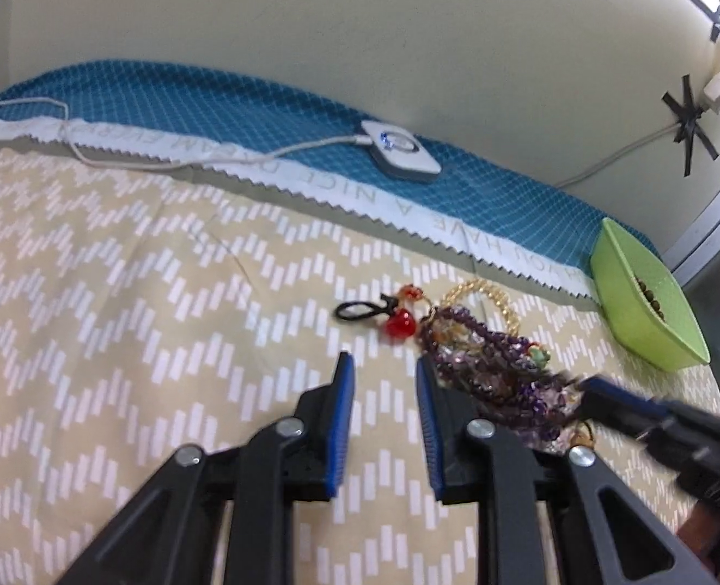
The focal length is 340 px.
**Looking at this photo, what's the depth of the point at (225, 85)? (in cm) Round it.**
28 centimetres

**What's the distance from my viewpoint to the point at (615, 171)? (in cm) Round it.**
37 centimetres

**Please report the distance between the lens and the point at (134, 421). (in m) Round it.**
0.11 metres

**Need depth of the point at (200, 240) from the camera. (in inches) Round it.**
7 inches

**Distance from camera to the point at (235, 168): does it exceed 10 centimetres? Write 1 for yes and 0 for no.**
1

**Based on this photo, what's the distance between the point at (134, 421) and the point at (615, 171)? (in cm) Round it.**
58 centimetres

